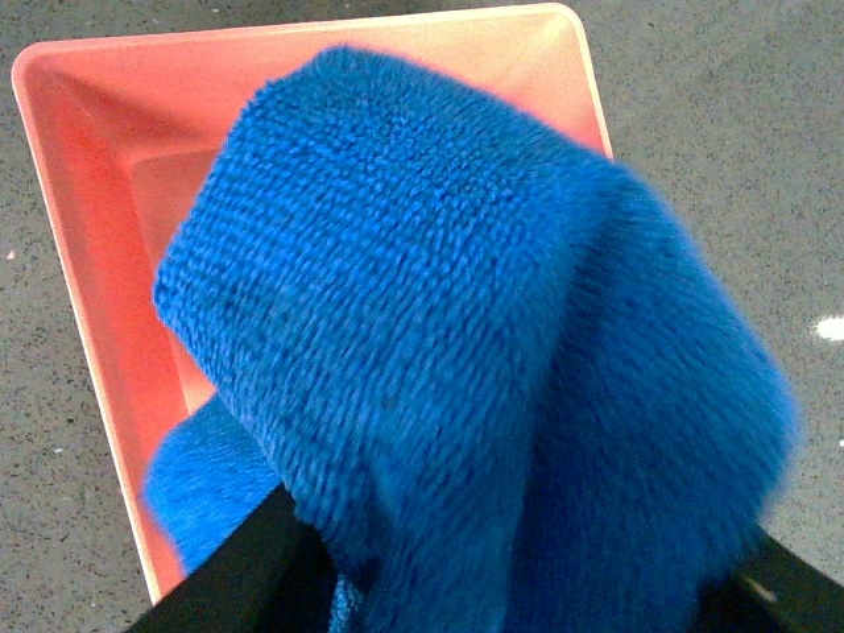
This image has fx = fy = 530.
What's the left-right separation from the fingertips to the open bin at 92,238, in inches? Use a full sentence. Seen from the wrist camera, the open bin at 92,238 is offset from the fingertips by 5.9 in to the left.
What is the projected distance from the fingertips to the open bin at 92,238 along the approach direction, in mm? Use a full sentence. Only counting the approach direction, the open bin at 92,238 is forward of the fingertip plane by 136 mm.
